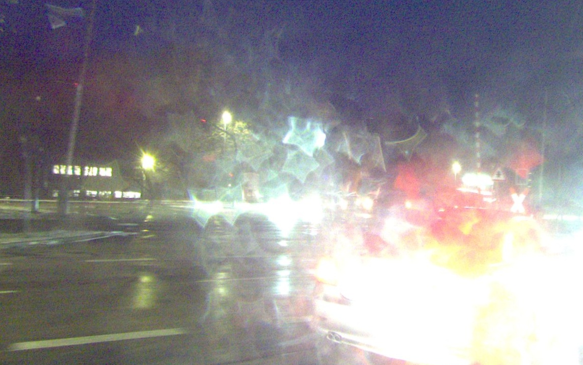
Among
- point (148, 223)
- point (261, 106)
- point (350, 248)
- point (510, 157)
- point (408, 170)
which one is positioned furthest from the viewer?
point (408, 170)

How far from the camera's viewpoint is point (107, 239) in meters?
15.0

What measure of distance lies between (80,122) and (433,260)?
24702 mm

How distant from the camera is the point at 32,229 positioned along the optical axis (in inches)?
609

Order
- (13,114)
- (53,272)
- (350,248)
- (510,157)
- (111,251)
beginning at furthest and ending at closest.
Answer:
(13,114) → (510,157) → (111,251) → (53,272) → (350,248)

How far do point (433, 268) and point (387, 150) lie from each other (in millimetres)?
65674

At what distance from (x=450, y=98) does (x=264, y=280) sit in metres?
14.6

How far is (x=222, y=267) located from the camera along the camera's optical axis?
10.4 metres

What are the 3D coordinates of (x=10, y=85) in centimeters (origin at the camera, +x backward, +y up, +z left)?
(-4312, 788, 2387)

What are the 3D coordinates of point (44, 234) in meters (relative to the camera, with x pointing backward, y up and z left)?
(-14.47, -1.44, 7.10)

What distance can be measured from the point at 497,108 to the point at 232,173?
26556 millimetres

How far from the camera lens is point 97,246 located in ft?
41.6

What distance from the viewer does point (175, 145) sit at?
52.7 metres

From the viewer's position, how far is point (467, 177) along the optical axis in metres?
20.8

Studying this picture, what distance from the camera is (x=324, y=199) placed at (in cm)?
4884

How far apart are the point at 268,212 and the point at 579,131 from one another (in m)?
33.8

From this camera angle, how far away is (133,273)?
9.51 metres

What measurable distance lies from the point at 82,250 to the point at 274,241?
5.70m

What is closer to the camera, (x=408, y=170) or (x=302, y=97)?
(x=302, y=97)

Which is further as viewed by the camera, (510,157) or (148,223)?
(148,223)

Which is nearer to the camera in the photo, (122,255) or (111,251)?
(122,255)

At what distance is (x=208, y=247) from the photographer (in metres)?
13.8

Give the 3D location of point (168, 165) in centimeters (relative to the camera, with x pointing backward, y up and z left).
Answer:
(-5553, 186, 1361)
